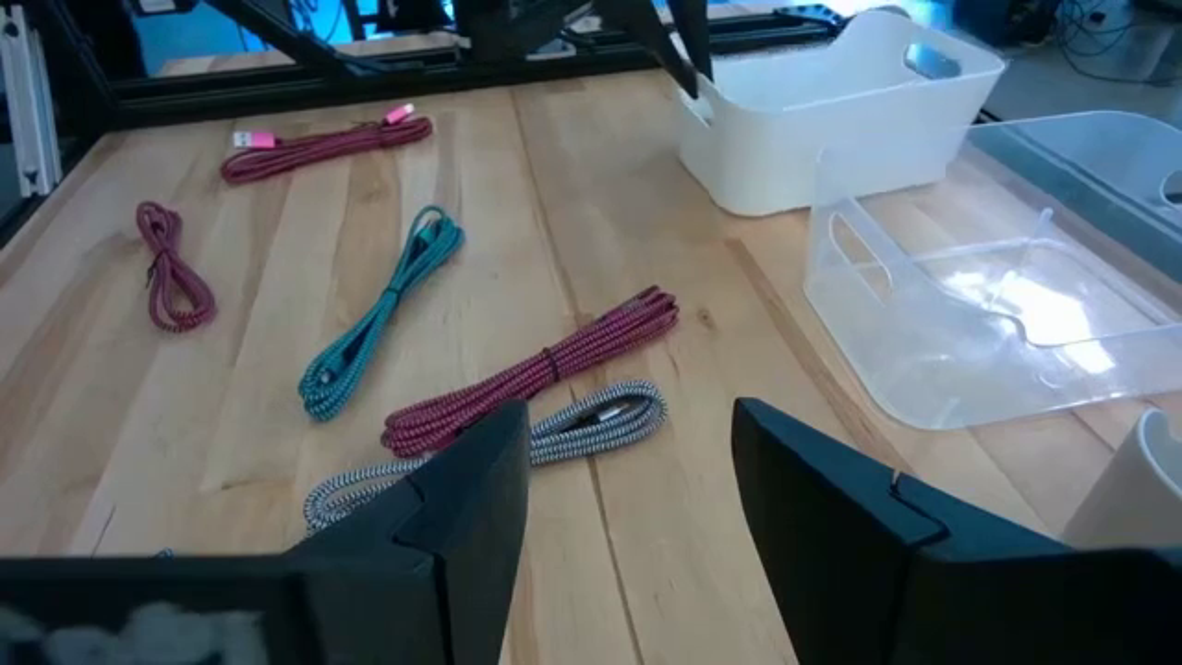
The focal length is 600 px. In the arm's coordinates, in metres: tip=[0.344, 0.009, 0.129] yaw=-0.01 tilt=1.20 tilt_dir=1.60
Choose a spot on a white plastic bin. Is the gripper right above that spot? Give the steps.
White plastic bin: pixel (758, 135)
Where the gripper would land: below the image
Error right in the image ≈ 0.083 m
Error up in the image ≈ 0.275 m
Image right, in the arm's axes = (cos(yaw), sin(yaw)) = (cos(-0.01), sin(-0.01)) = (1.000, -0.010)
Image up, in the arm's axes = (-sin(yaw), cos(yaw)) = (0.010, 1.000)
Move = error right × image right + error up × image up = 0.083 × (1.000, -0.010) + 0.275 × (0.010, 1.000) = (0.086, 0.274) m
New position = tip + move = (0.344, 0.009) + (0.086, 0.274) = (0.430, 0.283) m
Length of the move = √(0.086² + 0.274²) = 0.287 m
Lined up (within 0.02 m)? 0.287 ≥ 0.02, so no
